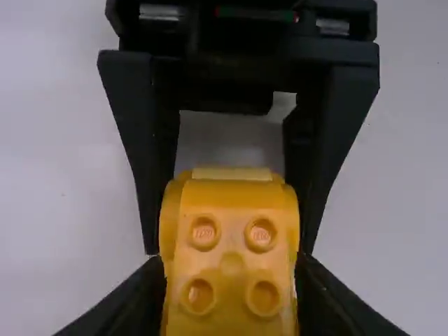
What's the straight-line gap from fingertip to the studded yellow block seen at (232, 234), in cm?
Answer: roughly 1.7 cm
